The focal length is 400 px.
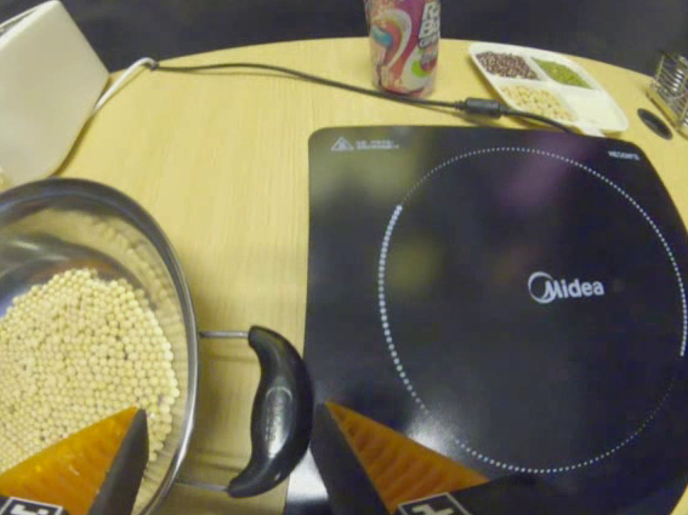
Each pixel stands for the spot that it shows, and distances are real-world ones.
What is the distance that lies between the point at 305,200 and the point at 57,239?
0.180 metres

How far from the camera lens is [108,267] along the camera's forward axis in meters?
0.219

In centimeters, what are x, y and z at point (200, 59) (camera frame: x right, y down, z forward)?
(-16.7, -30.0, 43.0)

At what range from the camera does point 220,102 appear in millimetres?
369

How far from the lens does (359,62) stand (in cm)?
39.6

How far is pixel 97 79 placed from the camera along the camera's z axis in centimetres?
37.5

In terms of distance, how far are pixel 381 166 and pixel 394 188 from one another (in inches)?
0.83

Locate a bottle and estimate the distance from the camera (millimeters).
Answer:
(401, 12), 269 millimeters

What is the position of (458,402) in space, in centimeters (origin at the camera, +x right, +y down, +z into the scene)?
(5.8, 7.4, 16.7)

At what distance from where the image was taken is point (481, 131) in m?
0.255

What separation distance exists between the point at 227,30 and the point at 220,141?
292mm

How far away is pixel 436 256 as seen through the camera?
8.17 inches

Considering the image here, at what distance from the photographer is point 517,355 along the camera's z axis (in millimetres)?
177

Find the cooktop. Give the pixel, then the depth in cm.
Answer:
(509,303), 19.1 cm

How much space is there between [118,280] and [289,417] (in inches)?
6.09

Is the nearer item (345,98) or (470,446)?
(470,446)

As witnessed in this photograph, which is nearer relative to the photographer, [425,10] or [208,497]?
[208,497]

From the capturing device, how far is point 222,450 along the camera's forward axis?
19.0 centimetres

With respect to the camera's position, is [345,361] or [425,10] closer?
[345,361]
